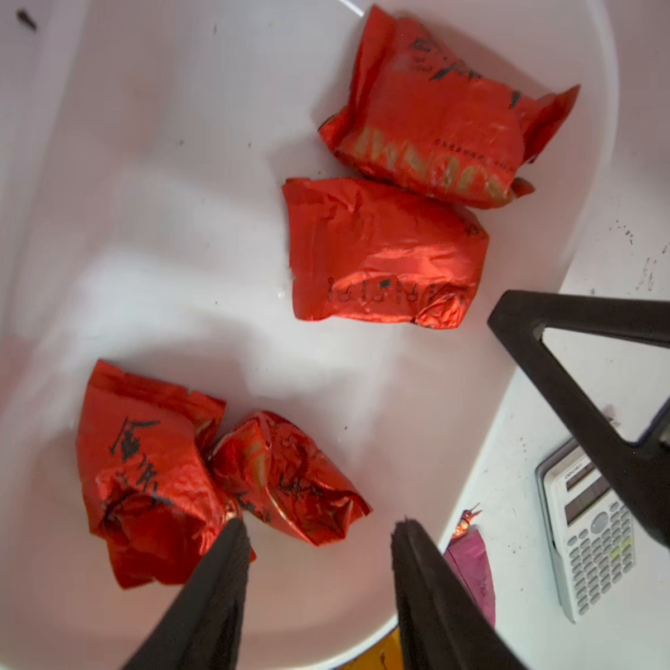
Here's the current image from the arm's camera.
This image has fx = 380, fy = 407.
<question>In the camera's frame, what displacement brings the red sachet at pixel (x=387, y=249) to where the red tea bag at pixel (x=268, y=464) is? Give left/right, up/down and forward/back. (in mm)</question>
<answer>left: 46, down: 78, forward: 3</answer>
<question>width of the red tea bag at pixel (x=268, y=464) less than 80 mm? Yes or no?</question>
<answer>Yes</answer>
